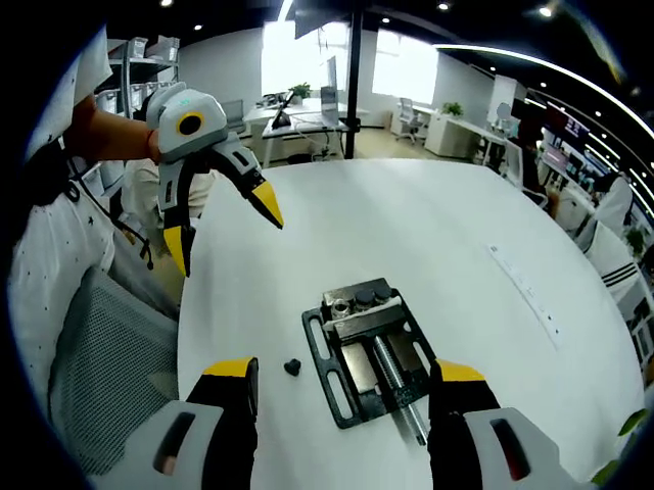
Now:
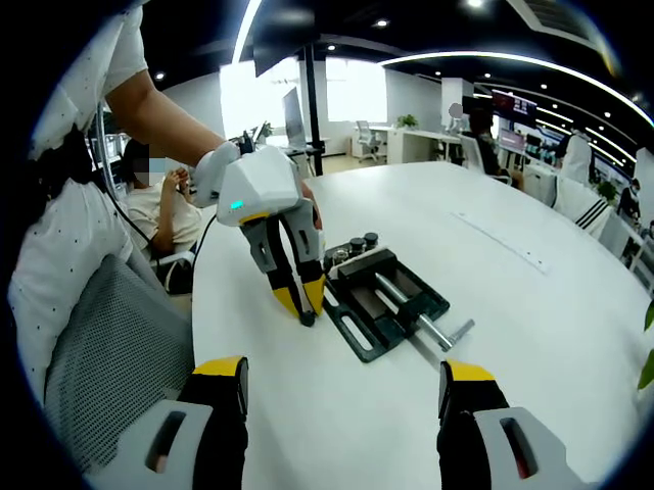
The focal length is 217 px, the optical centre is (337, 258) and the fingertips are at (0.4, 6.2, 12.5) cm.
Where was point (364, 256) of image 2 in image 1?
[368, 313]
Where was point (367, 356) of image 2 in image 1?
[344, 423]
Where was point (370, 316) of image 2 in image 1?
[356, 389]
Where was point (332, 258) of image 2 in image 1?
[331, 308]
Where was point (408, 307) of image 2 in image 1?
[398, 395]
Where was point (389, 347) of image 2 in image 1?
[369, 419]
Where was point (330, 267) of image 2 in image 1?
[326, 320]
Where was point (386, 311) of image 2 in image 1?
[375, 386]
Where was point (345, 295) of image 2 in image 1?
[337, 352]
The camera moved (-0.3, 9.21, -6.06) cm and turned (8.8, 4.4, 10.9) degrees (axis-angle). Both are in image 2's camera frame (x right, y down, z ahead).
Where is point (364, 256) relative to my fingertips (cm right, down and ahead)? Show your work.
In image 1: (368, 313)
Lens distortion: small
With the camera's turn undone = (368, 313) rotated by (-8.8, -4.4, -10.9) degrees = (366, 344)
Shift in y = 344 − 256 = 88 px
Pixels from centre = 344 − 258 = 86 px
Depth = (focal length × move down − pixels from centre × move ahead) / shift = (217 × 9.21 − 86 × (-6.06)) / 88 = (1998.57 − (-521.16)) / 88 = 2519.73 / 88 = 28.6 cm
Right of the camera = (x − centre x) × depth / focal length = (364 − 337) × 28.6 / 217 = 3.6 cm
Down from the camera = (y − centre y) × depth / focal length = (256 − 258) × 28.6 / 217 = -0.3 cm
From the fingertips = (right, down, depth) − fingertips = (3.6, -0.3, 28.6) − (0.4, 6.2, 12.5) = (3.2, -6.5, 16.1) cm
Between the fingers? no
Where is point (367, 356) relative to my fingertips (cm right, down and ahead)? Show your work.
In image 1: (344, 423)
Lens distortion: too large to triangulate
Estimated depth ≈ 21.2 cm
Right of the camera ≈ 3.2 cm
Down from the camera ≈ 10.4 cm
From the fingertips = (right, down, depth) − fingertips = (3.2, 10.4, 21.2) − (0.4, 6.2, 12.5) = (2.8, 4.2, 8.7) cm
Between the fingers? no
